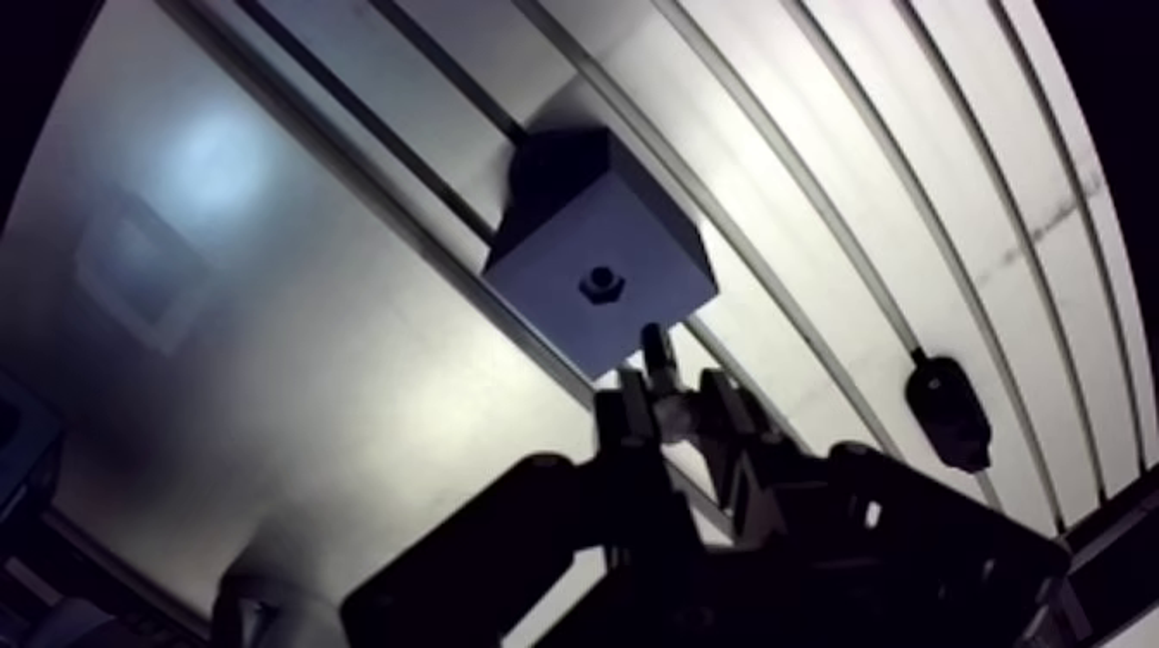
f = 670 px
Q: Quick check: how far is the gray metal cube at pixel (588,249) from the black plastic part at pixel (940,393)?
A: 263 millimetres
